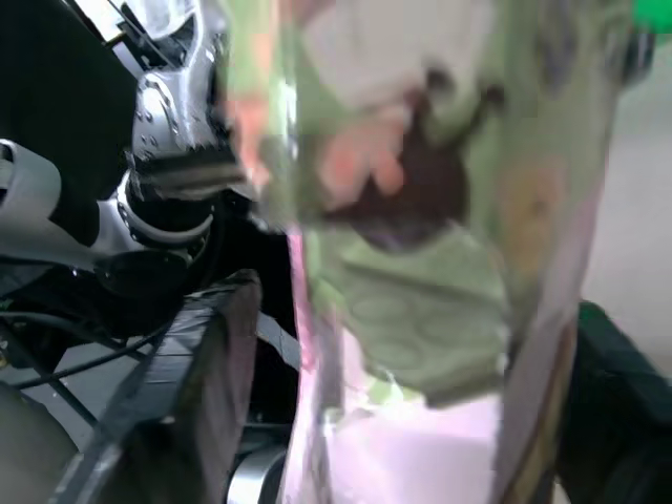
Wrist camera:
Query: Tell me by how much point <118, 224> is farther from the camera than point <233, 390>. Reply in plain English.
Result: Roughly 8 inches.
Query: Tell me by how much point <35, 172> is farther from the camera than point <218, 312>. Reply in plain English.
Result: Roughly 7 inches.
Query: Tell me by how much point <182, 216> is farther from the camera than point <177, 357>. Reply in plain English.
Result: Roughly 8 inches.
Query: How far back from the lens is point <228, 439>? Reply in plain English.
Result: I'd estimate 3 inches.
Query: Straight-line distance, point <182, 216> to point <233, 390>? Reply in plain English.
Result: Best guess: 8 inches.
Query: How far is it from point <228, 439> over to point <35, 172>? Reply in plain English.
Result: Roughly 10 inches in a straight line.
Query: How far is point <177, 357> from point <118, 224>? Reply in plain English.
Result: That's roughly 10 inches.
